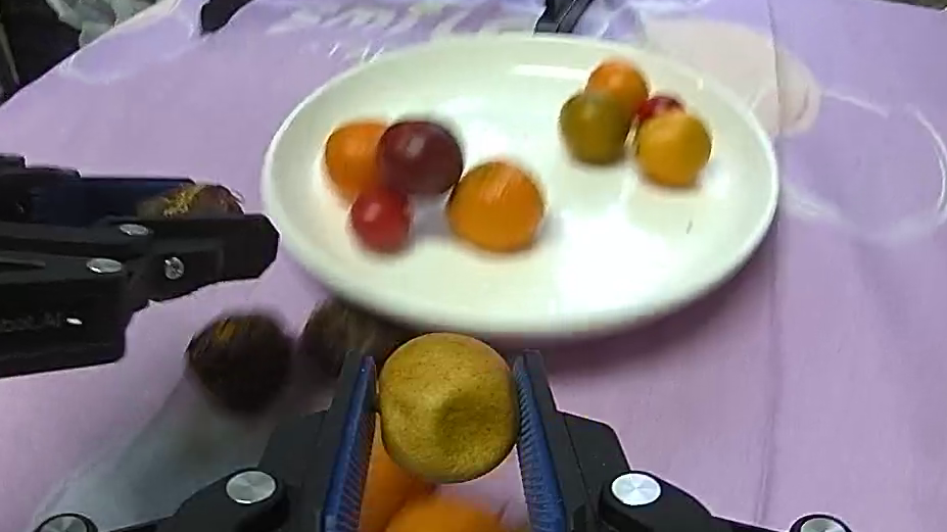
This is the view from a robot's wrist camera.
Suppose a radar at the camera lens pinged once. Would the echo off the red cherry tomato at (381,218) arrive before the echo off the small pale yellow fruit at (450,420)?

no

Which direction should the small orange fruit at (494,208) be pushed, away from the camera or toward the camera, so it ends up the same distance from the lens as the small pale yellow fruit at (450,420)?

toward the camera

